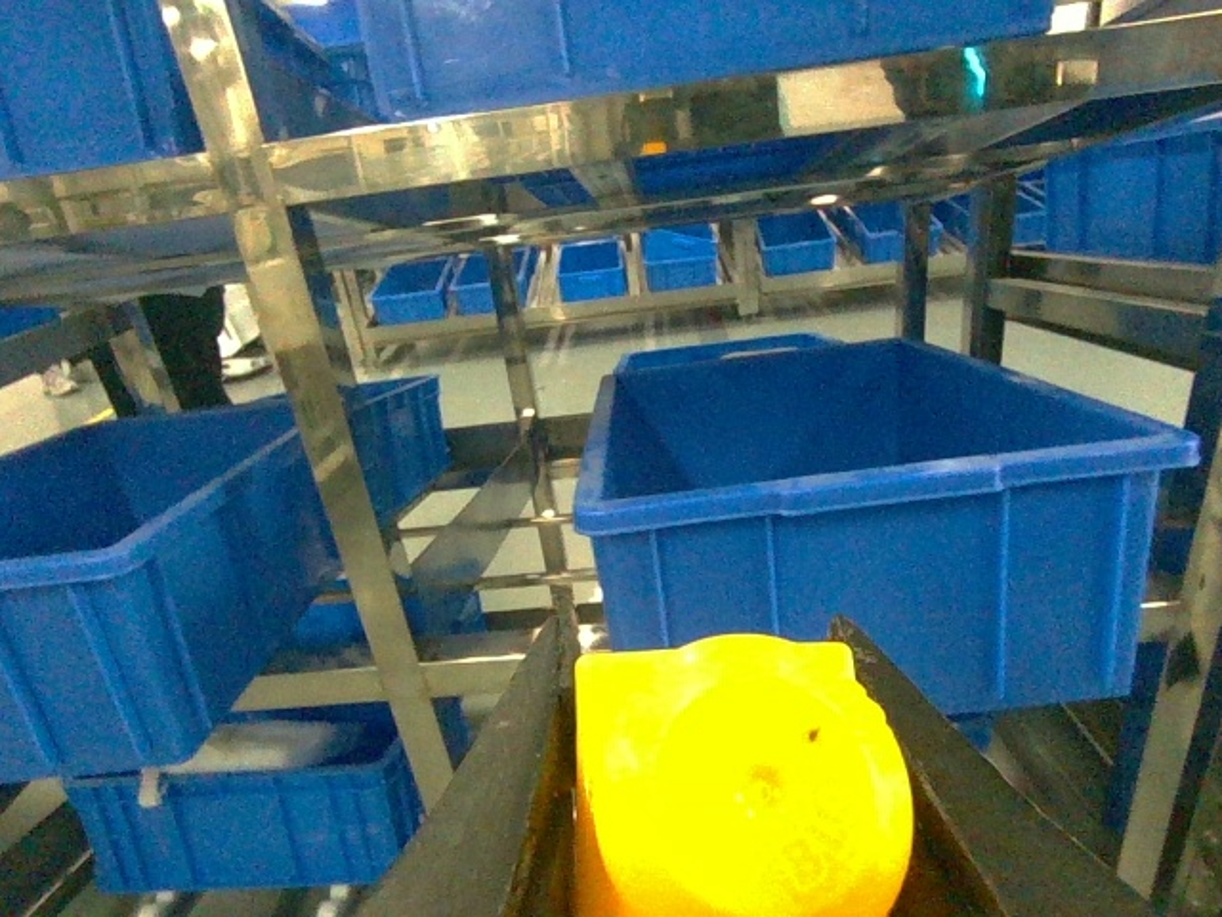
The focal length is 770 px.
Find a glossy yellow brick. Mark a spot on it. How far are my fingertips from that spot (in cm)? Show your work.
Where the fingertips would meet: at (695, 650), depth ~ 10.0 cm
Glossy yellow brick: at (743, 784), depth ~ 6.6 cm
Ahead = object depth - fingertip depth = 6.6 - 10.0 = -3.4 cm
Right of the fingertips ~ 0.1 cm
Down from the fingertips ~ 0.4 cm
Total distance = sqrt(ahead**2 + right**2 + down**2) = sqrt((-3.4)**2 + 0.1**2 + 0.4**2) = 3.4 cm
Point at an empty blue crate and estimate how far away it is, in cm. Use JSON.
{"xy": [879, 505], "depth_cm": 43.6}
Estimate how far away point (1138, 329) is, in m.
0.85
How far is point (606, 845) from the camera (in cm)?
6.9
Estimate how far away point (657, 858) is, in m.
0.07
